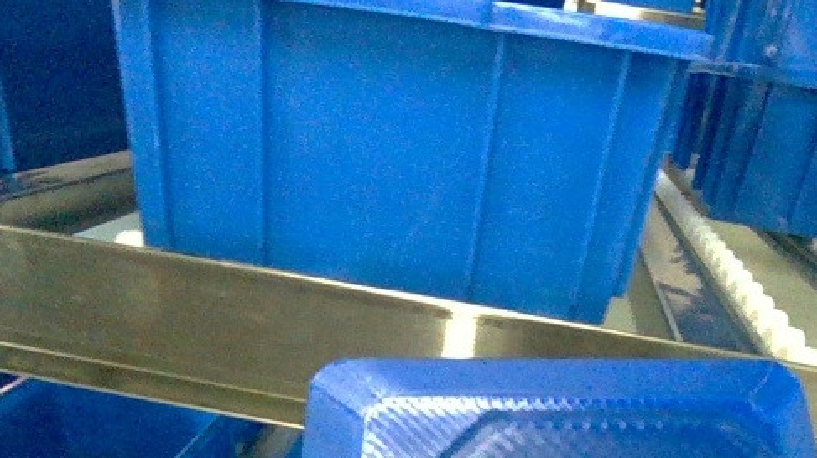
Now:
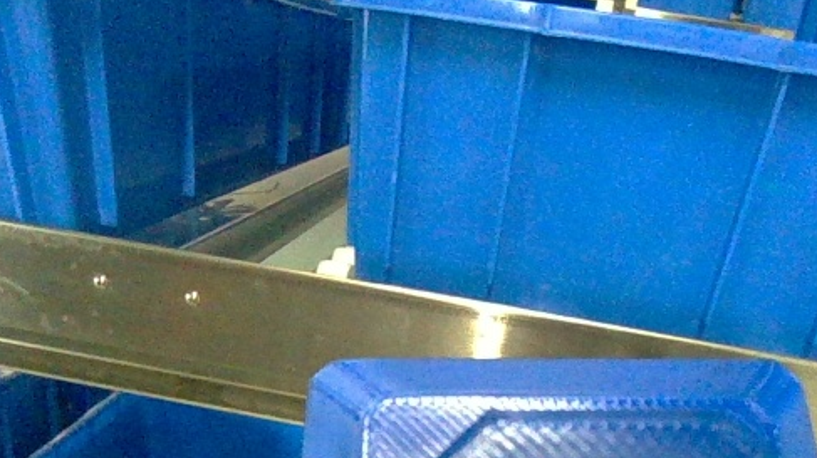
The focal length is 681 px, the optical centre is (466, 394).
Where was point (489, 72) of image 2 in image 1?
[227, 37]
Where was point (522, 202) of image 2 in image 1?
[279, 165]
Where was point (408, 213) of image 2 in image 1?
[177, 178]
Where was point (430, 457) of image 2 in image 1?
moved
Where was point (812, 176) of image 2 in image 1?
[547, 138]
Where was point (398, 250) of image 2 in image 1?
[175, 216]
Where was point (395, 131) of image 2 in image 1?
[150, 96]
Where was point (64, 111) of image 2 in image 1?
out of view
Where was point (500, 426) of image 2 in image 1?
moved
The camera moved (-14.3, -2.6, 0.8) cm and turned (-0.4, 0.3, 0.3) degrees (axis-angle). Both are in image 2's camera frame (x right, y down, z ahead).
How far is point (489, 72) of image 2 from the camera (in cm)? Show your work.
Match in image 1: (227, 37)
Lens distortion: small
Without the rotation = (227, 37) rotated by (0.4, -0.3, -0.3) degrees = (220, 32)
Shift in x = 220 - 489 = -269 px
Pixels from centre = 220 - 466 = -246 px
Depth = (focal length * move right - pixels from centre * move ahead) / shift = (681 * (-14.3) - (-246) * 0.8) / (-269) = (-9738.3 - (-196.8)) / (-269) = -9541.5 / (-269) = 35.5 cm
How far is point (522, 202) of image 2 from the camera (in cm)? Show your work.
Match in image 1: (279, 165)
Lens distortion: small
Without the rotation = (279, 165) rotated by (0.4, -0.3, -0.3) degrees = (273, 160)
Shift in x = 273 - 522 = -249 px
Pixels from centre = 273 - 466 = -193 px
Depth = (focal length * move right - pixels from centre * move ahead) / shift = (681 * (-14.3) - (-193) * 0.8) / (-249) = (-9738.3 - (-154.4)) / (-249) = -9583.9 / (-249) = 38.5 cm
